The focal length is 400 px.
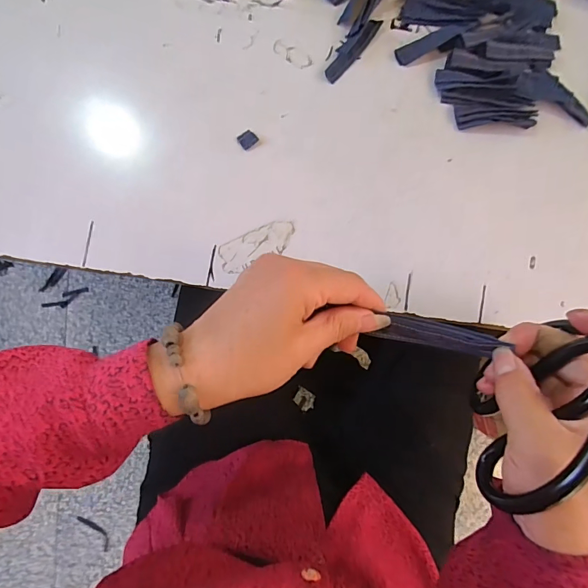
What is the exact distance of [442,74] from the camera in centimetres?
29.8

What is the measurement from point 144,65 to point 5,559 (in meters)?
1.26

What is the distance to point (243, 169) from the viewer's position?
29.8 centimetres

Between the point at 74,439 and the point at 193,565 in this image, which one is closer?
the point at 74,439

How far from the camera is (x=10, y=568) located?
1.03 metres

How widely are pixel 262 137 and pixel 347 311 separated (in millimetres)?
148

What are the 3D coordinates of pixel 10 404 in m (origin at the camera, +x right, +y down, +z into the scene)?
(-0.145, 0.056, 0.207)

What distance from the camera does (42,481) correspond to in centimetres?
20.9

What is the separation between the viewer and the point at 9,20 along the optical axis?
11.51 inches

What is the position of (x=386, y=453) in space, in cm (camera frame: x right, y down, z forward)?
(11.8, 20.3, 51.6)

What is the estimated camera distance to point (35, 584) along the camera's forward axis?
41.60 inches

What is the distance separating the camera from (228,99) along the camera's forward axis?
299 mm

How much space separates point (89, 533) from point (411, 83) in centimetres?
125.3

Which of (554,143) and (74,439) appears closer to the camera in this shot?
(74,439)

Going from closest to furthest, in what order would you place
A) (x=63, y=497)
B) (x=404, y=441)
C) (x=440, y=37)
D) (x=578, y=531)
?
(x=578, y=531), (x=440, y=37), (x=404, y=441), (x=63, y=497)

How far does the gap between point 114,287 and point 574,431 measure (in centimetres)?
106.1

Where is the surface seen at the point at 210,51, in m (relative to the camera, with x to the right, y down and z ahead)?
(-0.062, -0.180, 0.299)

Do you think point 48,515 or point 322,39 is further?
point 48,515

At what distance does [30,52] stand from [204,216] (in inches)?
6.75

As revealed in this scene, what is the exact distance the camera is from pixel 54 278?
105.2cm

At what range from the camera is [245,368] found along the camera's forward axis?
211mm

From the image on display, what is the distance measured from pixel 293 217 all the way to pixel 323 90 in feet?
0.32

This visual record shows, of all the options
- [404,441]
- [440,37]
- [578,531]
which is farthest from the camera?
[404,441]
